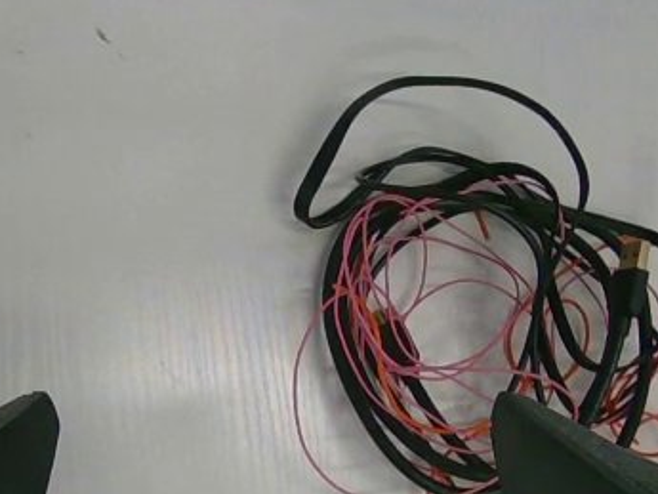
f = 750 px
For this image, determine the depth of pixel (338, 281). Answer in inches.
Approximately 12.1 in.
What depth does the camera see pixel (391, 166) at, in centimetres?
Looks like 33.0 cm.
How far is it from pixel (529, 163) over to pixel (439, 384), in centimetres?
roughly 11.3 cm
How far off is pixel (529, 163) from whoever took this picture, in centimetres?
Looks like 35.9 cm.
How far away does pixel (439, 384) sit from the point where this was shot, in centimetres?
32.5 cm or so.
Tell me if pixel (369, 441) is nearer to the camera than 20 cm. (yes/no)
no
